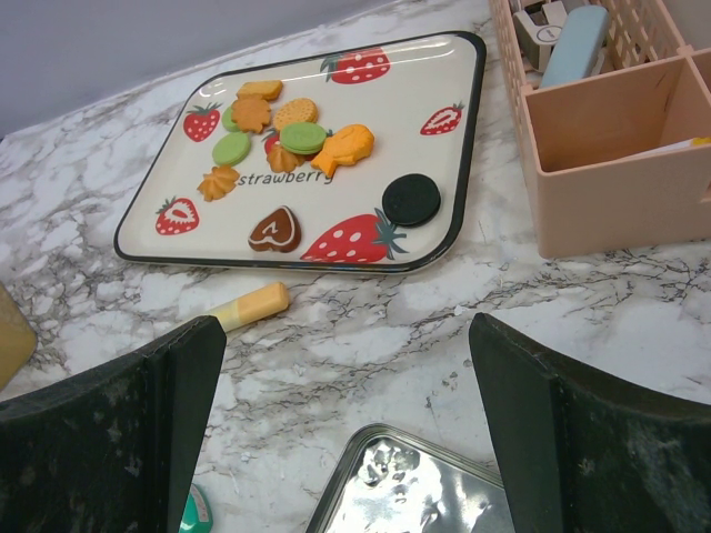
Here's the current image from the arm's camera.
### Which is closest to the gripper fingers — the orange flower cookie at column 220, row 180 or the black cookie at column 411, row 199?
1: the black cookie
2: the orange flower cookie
1: the black cookie

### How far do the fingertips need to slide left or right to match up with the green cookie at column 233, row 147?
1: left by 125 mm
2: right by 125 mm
1: left by 125 mm

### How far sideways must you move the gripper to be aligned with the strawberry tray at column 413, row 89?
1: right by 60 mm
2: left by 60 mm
1: right by 60 mm

